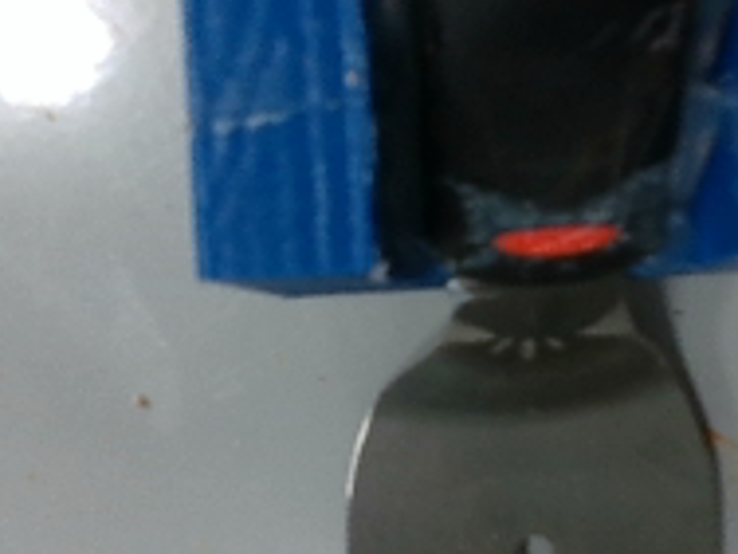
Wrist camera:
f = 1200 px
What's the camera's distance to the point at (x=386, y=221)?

84 mm.

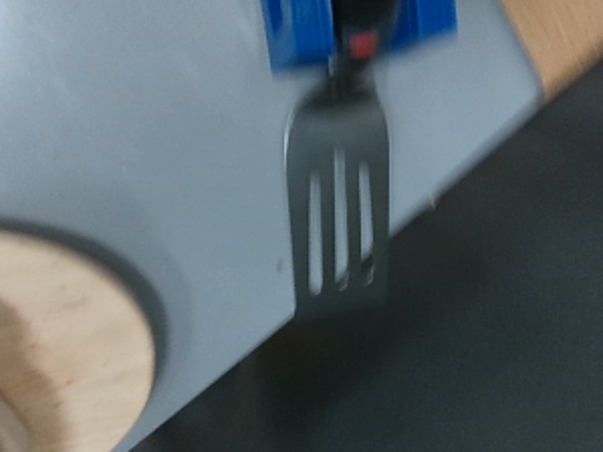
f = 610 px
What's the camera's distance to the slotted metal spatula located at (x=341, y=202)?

249 mm.

